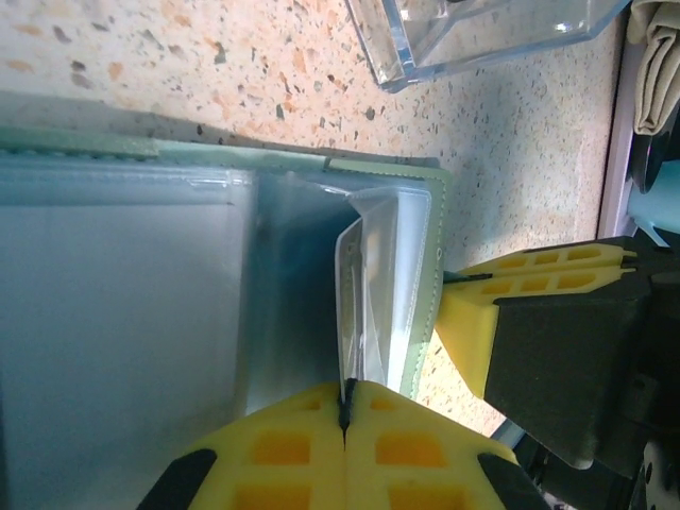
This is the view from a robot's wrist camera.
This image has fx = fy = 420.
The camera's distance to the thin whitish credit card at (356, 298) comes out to 5 in.
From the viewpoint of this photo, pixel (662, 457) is 4 in away.
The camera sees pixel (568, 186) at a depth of 11 in.
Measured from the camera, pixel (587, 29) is 3 in away.
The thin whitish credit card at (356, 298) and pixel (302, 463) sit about 2 in from each other.
